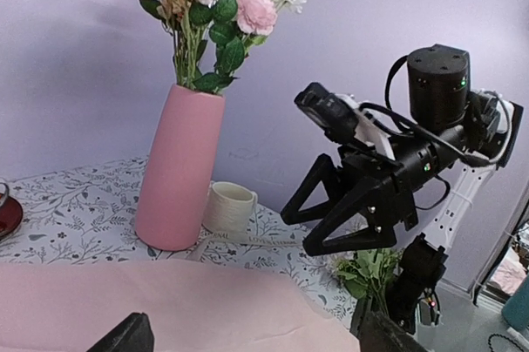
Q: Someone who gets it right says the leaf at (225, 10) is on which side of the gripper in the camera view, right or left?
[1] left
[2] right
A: [1]
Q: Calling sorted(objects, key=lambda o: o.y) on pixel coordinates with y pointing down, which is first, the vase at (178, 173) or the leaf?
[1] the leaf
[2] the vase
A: [1]
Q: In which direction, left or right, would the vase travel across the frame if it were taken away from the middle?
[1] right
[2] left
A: [2]
